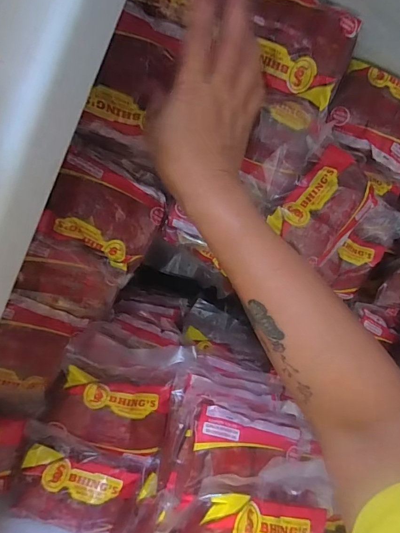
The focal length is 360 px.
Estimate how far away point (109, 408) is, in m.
0.365
